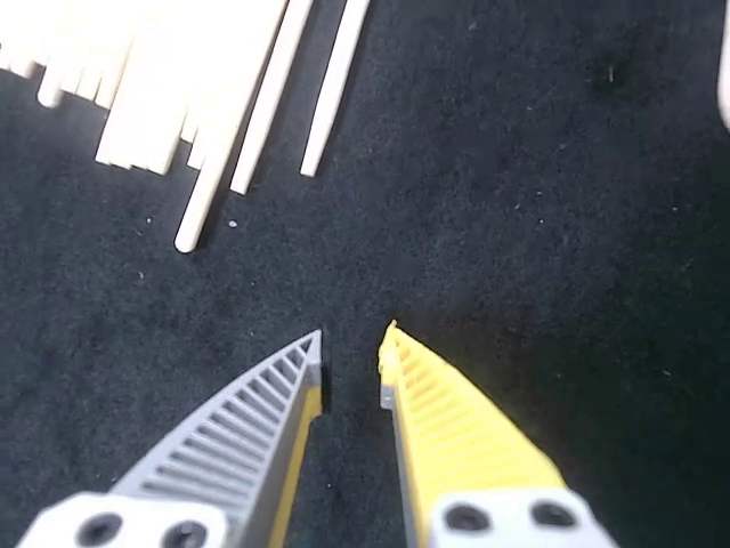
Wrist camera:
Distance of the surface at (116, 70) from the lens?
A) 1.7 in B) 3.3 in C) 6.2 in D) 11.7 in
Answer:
C
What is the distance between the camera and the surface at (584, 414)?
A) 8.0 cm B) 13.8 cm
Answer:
B
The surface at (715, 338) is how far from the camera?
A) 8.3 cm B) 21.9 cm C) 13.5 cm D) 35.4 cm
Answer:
C
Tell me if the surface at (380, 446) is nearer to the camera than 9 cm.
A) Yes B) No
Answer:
B
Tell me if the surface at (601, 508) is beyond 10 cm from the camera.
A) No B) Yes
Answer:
B
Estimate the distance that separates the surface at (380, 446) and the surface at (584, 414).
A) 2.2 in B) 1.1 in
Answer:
A
